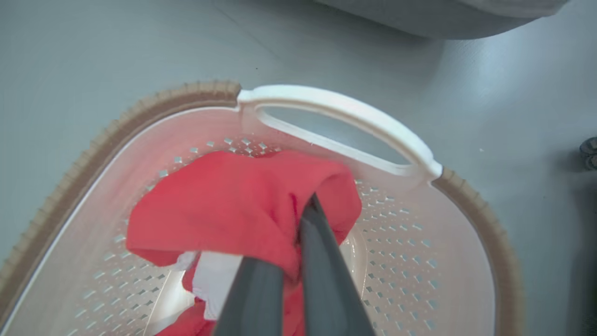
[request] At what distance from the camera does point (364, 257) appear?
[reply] About 20.2 centimetres
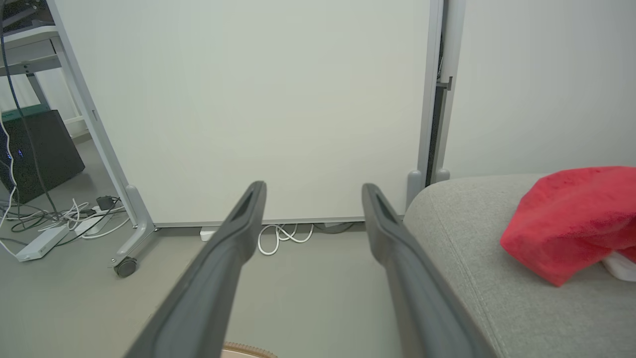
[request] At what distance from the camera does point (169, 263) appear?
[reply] About 81.2 centimetres
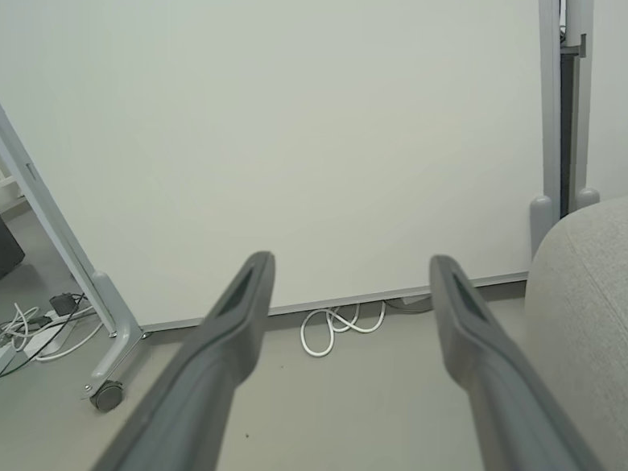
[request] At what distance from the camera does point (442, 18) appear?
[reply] About 57.9 centimetres
